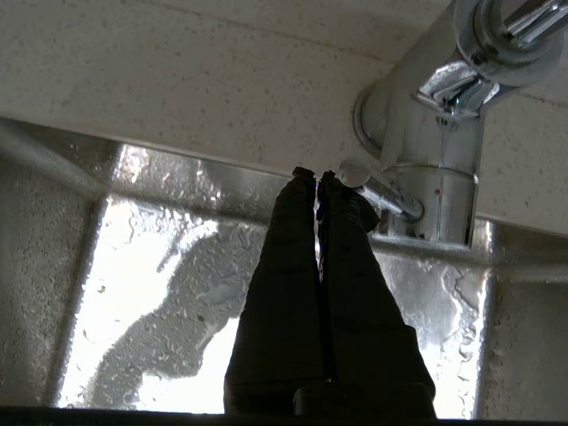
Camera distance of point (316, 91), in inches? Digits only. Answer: 10.3
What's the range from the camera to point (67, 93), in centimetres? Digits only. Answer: 23.8
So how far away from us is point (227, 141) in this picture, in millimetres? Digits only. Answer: 251
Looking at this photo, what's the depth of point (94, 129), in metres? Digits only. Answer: 0.239
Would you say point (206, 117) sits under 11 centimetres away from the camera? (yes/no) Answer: No.
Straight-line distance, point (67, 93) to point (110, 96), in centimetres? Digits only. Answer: 2.5
